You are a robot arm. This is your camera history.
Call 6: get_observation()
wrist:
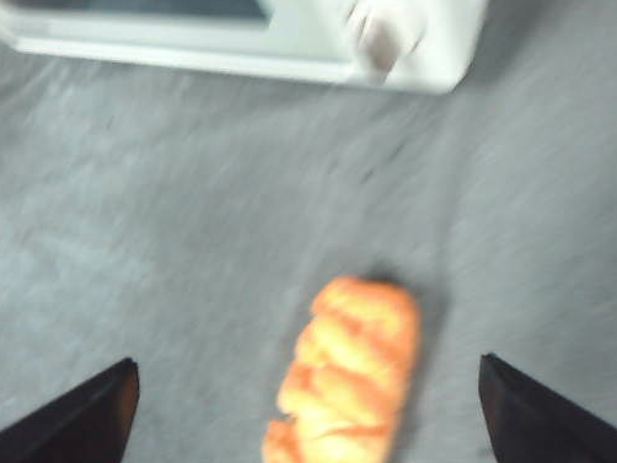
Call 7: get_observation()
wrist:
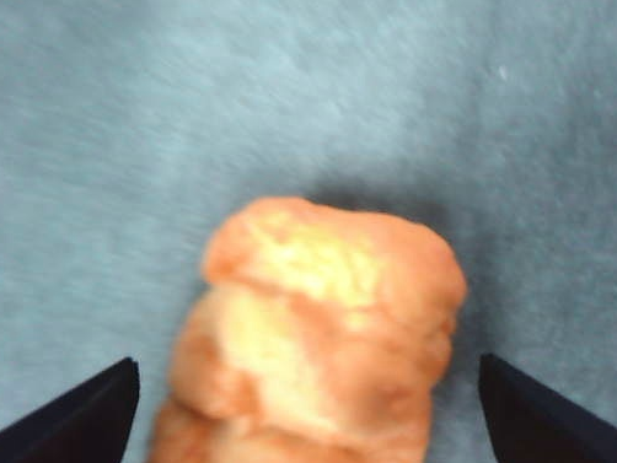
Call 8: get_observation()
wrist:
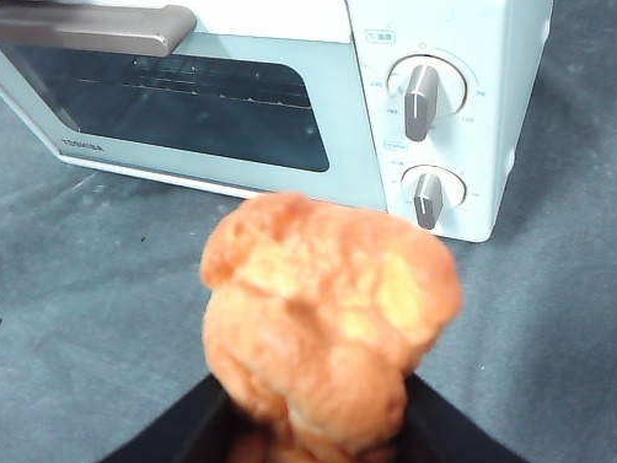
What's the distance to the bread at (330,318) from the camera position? 9.8 cm
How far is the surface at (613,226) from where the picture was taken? 36.8 cm
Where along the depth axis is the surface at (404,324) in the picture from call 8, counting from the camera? 9.8 cm
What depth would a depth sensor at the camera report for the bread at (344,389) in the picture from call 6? 24.9 cm
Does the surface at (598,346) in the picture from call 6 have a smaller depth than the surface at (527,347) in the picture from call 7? no
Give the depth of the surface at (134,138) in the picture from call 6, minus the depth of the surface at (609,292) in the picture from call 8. 6.5 cm
